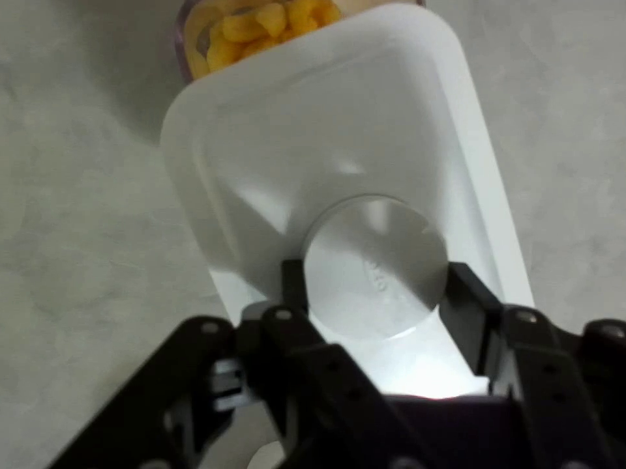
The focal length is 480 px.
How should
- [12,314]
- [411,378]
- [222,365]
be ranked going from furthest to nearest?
1. [12,314]
2. [411,378]
3. [222,365]

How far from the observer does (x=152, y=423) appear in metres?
0.085

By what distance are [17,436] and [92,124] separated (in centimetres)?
29.5

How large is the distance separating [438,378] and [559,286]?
1.030 feet

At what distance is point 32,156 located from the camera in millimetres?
335

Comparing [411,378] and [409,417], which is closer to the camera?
[409,417]

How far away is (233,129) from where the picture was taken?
15.1cm

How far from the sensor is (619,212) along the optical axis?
428 millimetres

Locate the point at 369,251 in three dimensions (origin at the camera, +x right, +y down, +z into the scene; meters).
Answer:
(0.019, 0.006, 0.160)

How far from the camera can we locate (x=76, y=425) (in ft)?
1.395

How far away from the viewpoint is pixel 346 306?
164 mm

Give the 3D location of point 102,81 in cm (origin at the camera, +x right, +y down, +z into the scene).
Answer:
(-14.5, -10.5, 32.4)

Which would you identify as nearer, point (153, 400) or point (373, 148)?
point (153, 400)

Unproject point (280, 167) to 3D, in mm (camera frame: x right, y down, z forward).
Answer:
(-11, -22, 157)

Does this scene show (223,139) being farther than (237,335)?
Yes

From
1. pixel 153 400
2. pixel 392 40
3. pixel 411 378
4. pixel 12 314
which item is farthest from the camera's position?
pixel 12 314

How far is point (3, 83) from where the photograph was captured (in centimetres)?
31.5

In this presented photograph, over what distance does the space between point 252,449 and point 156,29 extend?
383 millimetres

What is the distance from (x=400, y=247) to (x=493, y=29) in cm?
26.7

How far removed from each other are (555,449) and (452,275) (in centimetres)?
8.8

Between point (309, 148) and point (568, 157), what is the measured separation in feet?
1.066

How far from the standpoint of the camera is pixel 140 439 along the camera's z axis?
81mm

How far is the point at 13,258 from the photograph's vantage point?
1.179 ft
